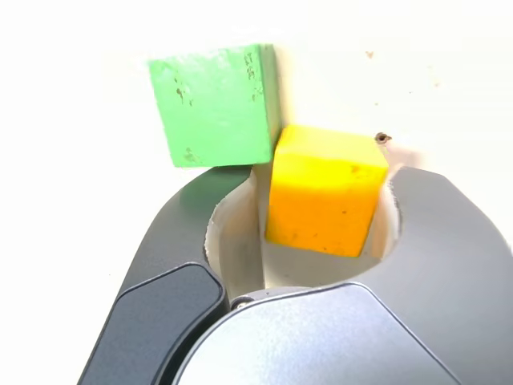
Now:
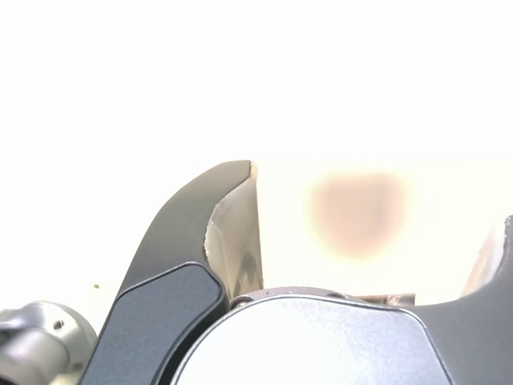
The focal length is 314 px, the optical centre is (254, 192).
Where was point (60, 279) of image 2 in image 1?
out of view
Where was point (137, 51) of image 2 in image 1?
[26, 272]
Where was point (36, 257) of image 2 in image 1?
out of view
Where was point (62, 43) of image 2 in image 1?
out of view
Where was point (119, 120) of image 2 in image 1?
[18, 322]
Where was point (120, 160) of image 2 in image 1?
[25, 352]
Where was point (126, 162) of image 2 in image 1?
[32, 354]
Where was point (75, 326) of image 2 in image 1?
out of view
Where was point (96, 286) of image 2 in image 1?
out of view
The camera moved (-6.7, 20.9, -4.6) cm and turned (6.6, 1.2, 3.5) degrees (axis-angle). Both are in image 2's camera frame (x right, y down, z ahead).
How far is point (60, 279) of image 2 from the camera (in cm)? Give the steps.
In image 1: out of view, so can't triangulate
Depth by eye ≈ 34.5 cm
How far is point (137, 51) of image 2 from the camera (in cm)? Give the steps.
In image 1: (26, 272)
Lens distortion: small
Corrected for the turn = (26, 272) rotated by (-6.6, -1.2, -3.5) degrees = (13, 329)
Shift in y = 329 − 51 = 278 px
Pixels from centre = 329 − 192 = 137 px
Depth = (focal length × move down − pixels from centre × move ahead) ÷ shift = (314 × 20.9 − 137 × (-4.6)) ÷ 278 = (6562.6 − (-630.2)) ÷ 278 = 7192.8 ÷ 278 = 25.9 cm
